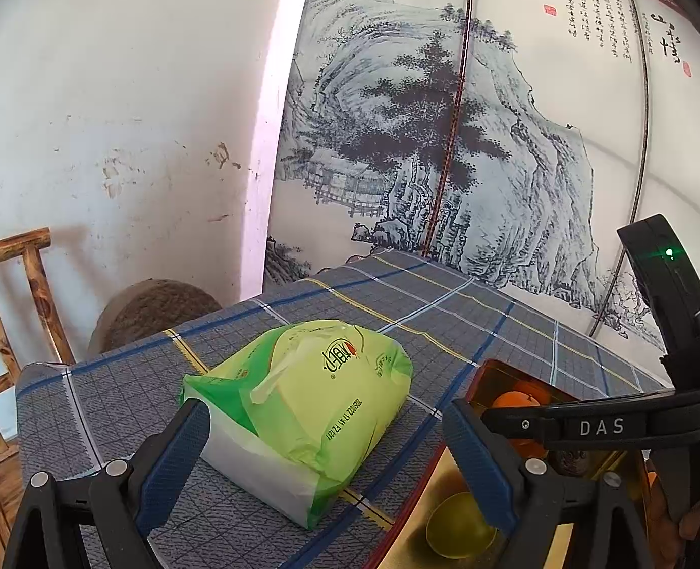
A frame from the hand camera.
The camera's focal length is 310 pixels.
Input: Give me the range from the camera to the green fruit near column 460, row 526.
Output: 0.112 metres
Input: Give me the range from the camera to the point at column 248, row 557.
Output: 0.100 metres
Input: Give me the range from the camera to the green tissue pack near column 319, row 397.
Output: 0.142 metres
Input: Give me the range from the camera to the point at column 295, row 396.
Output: 0.135 metres
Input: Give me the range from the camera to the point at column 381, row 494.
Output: 0.156 metres
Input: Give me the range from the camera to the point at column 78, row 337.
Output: 0.564 metres
